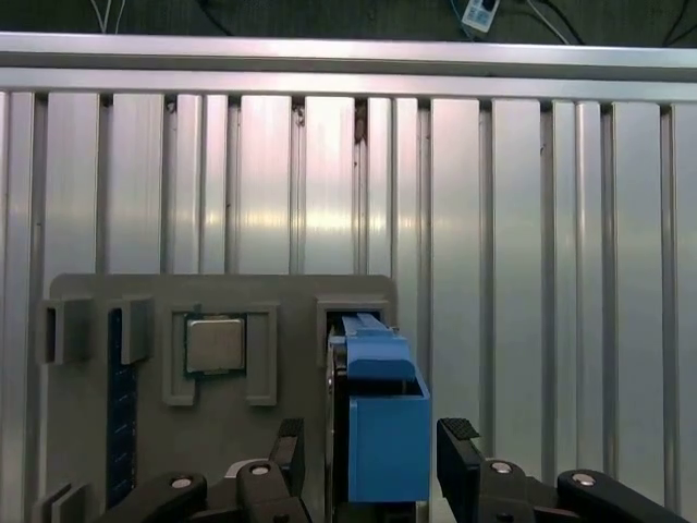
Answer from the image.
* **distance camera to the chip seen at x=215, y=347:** 24.8 cm
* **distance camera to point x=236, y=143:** 27.3 cm
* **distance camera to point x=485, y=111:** 28.1 cm
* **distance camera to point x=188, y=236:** 26.8 cm
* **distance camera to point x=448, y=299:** 27.2 cm
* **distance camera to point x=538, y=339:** 27.3 cm
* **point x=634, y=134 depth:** 27.9 cm
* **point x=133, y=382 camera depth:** 25.1 cm
